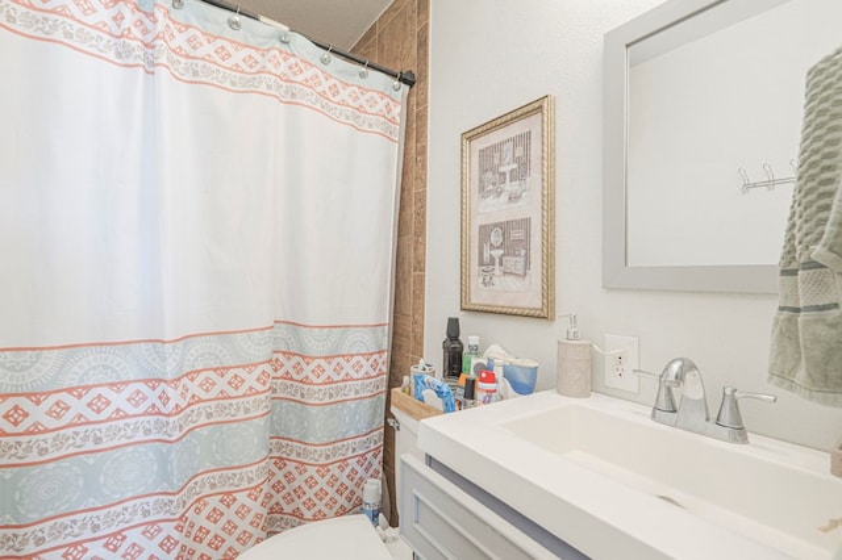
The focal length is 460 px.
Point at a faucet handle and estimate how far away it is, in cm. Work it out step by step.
Pixel: (733, 406)
Edges: (716, 418), (772, 395)
Apparent size = √((772 - 716)² + (418 - 395)²) = 61 px
Actual size ≈ 9.6 cm
Distance from the camera = focal length × actual size / apparent size = 460 × 9.6 / 61 = 72.4 cm
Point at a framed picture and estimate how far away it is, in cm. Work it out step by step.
Pixel: (509, 214)
Edges: (507, 312), (515, 109)
Apparent size = √((515 - 507)² + (312 - 109)²) = 203 px
Actual size ≈ 49.9 cm
Distance from the camera = focal length × actual size / apparent size = 460 × 49.9 / 203 = 113.1 cm
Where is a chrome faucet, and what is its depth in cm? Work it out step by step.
Pixel: (699, 404)
Edges: (634, 371), (747, 434)
Apparent size = √((747 - 634)² + (434 - 371)²) = 129 px
Actual size ≈ 21.4 cm
Distance from the camera = focal length × actual size / apparent size = 460 × 21.4 / 129 = 76.3 cm
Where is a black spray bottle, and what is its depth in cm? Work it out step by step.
Pixel: (453, 350)
Edges: (451, 379), (453, 317)
Apparent size = √((453 - 451)² + (379 - 317)²) = 62 px
Actual size ≈ 16.5 cm
Distance from the camera = focal length × actual size / apparent size = 460 × 16.5 / 62 = 122.4 cm
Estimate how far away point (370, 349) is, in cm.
143.7
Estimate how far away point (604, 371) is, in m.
0.932
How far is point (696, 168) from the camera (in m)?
0.829
